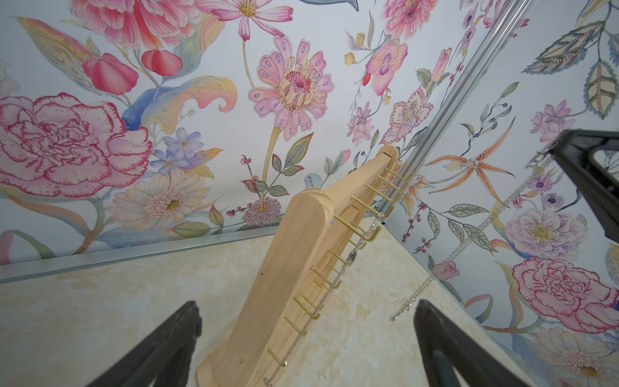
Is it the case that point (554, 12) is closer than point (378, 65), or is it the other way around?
point (378, 65)

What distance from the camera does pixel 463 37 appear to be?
0.50 meters

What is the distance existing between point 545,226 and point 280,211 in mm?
598

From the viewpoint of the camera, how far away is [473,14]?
1.558 ft

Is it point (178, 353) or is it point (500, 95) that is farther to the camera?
point (500, 95)

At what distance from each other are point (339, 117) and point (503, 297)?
58.6 cm

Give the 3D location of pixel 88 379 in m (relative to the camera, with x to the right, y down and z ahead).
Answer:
(-0.231, 0.182, 0.232)

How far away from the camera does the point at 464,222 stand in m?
0.62

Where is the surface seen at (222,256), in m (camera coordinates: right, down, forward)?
(-0.156, 0.104, 0.396)

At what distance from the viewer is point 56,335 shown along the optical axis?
24.8 cm

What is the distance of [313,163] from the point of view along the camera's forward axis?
0.48 metres

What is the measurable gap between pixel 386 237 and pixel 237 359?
55.2 centimetres

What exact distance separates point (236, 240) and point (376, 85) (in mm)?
409

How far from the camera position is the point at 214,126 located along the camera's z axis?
1.047 ft

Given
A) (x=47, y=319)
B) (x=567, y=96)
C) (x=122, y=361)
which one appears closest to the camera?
(x=122, y=361)

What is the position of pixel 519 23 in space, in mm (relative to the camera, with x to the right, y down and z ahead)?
(496, -377, 514)

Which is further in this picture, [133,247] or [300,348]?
[133,247]

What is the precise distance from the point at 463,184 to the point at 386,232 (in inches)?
9.62

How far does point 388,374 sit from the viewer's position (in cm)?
36.0

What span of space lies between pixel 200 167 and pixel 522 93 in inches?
28.28

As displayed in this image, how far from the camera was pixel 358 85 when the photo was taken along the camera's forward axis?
420mm

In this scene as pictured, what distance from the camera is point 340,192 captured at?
16.5 centimetres

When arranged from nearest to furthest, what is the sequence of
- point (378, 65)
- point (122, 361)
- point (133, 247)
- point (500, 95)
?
1. point (122, 361)
2. point (133, 247)
3. point (378, 65)
4. point (500, 95)
